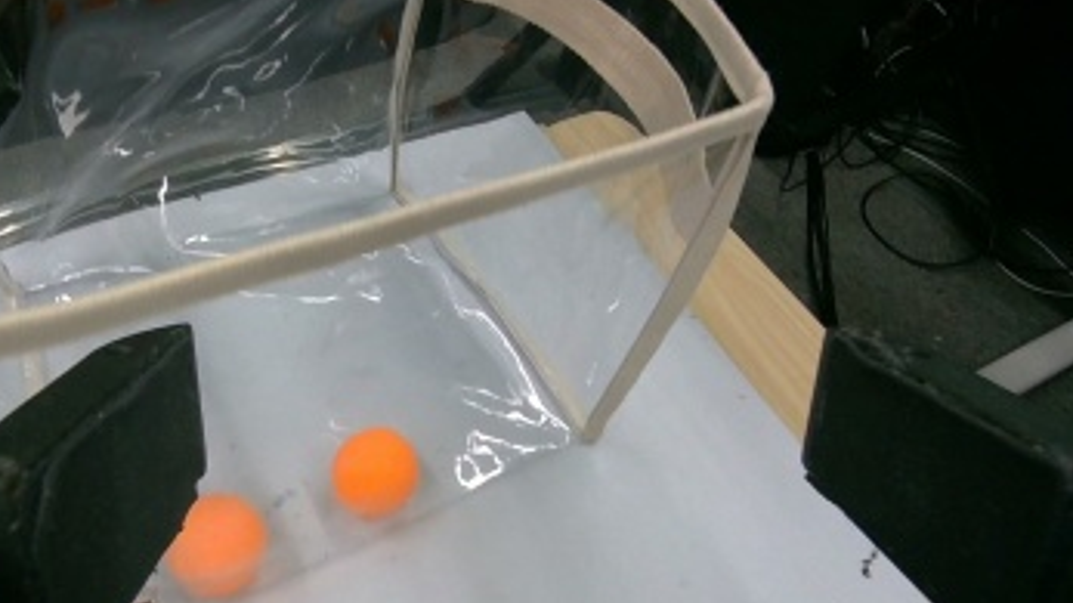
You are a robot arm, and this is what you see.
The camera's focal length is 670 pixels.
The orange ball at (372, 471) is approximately 4.2 cm in width.
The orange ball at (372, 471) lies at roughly 30.2 cm from the camera.
